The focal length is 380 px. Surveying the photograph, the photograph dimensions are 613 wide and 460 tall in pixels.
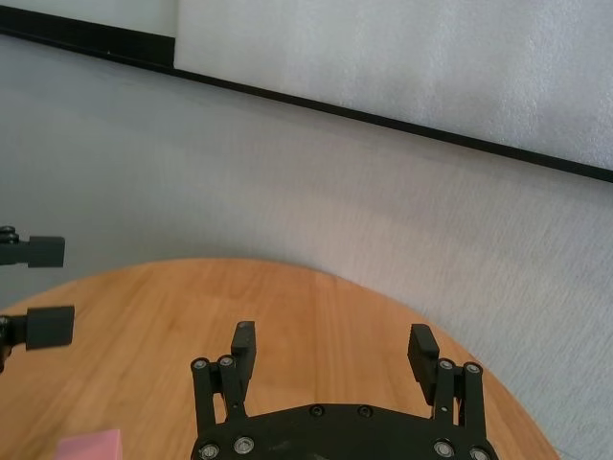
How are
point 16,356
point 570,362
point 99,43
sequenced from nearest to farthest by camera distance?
point 16,356 → point 570,362 → point 99,43

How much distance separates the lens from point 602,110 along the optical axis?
35.7 centimetres

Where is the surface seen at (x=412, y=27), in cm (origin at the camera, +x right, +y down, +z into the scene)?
(11.8, -22.8, 41.8)

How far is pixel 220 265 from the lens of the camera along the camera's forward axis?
1.844ft

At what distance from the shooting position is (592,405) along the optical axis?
463 mm

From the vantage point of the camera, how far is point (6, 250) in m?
0.213

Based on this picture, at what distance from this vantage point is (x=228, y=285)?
521 millimetres

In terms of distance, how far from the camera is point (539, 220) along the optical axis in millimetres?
432

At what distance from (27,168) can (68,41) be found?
396 millimetres

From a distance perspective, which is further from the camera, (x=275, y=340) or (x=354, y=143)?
(x=354, y=143)

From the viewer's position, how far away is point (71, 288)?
0.457 metres

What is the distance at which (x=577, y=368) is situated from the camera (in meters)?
0.459

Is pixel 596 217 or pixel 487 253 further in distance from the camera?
pixel 487 253

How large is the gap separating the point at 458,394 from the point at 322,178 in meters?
0.440

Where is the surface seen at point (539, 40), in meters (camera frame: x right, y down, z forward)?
(0.228, -0.187, 0.366)

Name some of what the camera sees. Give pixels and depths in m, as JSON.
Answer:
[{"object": "white panel", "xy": [402, 57], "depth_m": 0.432}]

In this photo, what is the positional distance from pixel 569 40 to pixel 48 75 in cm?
91.6

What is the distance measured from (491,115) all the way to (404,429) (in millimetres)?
393
